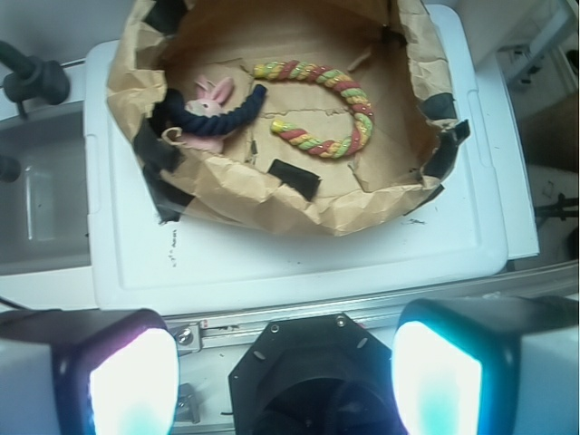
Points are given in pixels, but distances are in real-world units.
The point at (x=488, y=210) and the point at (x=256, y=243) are 24.0 centimetres apart.
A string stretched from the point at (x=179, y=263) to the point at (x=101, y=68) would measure 23.4 centimetres.
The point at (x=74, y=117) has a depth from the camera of 32.5 centimetres.
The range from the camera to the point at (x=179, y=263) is 29.8 centimetres.
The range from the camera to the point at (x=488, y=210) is 29.7 centimetres.
